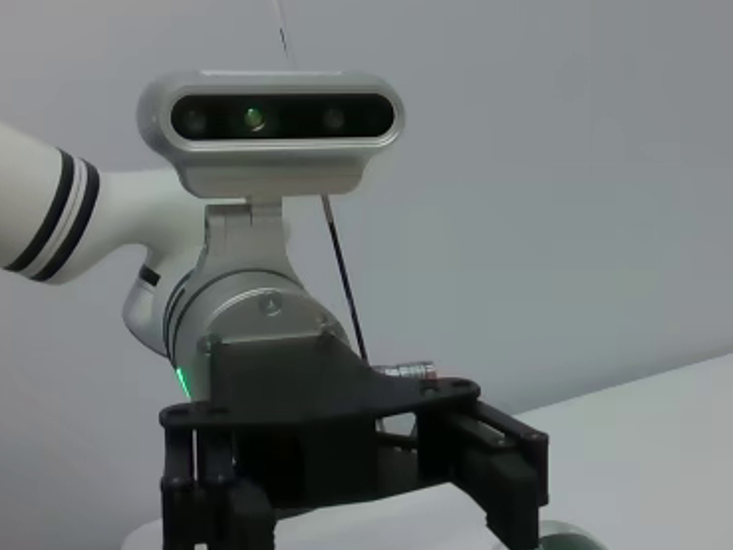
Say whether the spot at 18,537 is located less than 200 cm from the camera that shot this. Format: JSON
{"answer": true}
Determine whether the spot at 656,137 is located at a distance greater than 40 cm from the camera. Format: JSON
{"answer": true}
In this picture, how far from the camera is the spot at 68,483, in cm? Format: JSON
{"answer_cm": 85}
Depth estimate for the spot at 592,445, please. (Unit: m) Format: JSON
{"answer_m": 0.77}
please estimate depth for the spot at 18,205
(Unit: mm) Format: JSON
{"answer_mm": 495}
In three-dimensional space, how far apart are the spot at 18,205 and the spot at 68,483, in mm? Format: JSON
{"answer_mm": 400}
